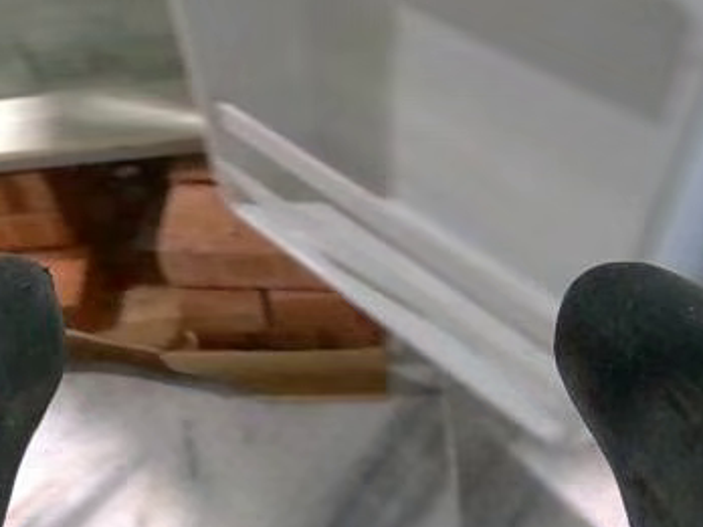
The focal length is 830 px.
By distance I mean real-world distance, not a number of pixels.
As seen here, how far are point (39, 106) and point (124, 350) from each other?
28.4cm

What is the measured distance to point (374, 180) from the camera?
0.616m

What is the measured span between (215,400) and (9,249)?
12.62 inches

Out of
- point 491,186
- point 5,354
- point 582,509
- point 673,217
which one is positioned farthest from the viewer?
point 582,509

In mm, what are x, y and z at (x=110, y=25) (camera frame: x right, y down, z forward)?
(-248, -245, 822)

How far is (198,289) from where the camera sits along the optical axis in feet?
2.753

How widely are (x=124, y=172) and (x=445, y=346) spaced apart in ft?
1.901

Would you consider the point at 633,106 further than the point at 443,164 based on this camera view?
No

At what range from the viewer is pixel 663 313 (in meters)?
0.086

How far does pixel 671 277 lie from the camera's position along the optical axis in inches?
3.63

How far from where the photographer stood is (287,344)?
0.894 m

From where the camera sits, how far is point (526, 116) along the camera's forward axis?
1.507 ft

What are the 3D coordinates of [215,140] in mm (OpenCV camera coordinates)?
(-108, -96, 639)

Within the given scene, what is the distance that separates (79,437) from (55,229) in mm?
245

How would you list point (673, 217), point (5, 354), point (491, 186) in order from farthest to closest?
point (491, 186)
point (673, 217)
point (5, 354)

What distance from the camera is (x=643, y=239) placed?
15.40 inches

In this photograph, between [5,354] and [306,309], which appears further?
[306,309]

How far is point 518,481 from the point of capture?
33.47 inches

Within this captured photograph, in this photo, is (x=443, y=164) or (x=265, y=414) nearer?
(x=443, y=164)

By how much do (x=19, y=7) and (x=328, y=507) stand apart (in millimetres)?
594

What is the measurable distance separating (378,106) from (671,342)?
481mm

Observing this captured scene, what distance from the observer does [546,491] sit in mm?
842

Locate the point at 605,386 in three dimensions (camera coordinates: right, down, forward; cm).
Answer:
(2.8, 1.4, 9.4)
